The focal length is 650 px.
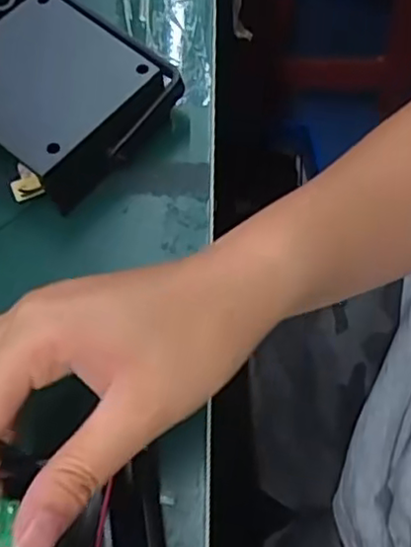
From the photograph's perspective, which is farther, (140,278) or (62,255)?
(62,255)

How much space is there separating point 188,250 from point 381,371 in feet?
0.554

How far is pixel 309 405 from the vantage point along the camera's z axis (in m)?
0.446

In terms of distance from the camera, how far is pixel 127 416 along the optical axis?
0.219 meters

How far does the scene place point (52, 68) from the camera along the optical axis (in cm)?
32.4

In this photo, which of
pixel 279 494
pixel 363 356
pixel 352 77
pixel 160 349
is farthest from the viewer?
pixel 352 77

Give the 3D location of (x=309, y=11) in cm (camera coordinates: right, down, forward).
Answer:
(25.1, -63.3, 151.2)

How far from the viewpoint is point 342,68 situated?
109.8 cm

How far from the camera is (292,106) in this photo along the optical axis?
1.129 metres

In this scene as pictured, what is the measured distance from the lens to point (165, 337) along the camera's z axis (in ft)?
0.730

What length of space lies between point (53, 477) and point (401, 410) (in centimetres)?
25.4

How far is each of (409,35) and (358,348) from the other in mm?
726

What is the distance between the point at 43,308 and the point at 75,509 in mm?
64

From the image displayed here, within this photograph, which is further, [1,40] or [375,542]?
[375,542]

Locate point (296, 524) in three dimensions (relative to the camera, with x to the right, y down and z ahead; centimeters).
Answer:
(6.7, 18.1, 47.7)

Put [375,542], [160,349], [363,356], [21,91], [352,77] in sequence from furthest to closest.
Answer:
1. [352,77]
2. [363,356]
3. [375,542]
4. [21,91]
5. [160,349]

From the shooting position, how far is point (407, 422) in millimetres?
399

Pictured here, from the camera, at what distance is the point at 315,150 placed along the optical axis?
1.164 metres

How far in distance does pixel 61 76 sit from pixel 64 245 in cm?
8.4

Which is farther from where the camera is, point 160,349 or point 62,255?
point 62,255

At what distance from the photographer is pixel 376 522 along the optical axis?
1.275 feet

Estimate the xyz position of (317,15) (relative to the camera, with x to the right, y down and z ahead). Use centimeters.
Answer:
(27.2, -62.8, 152.2)

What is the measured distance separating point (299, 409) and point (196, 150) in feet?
0.665
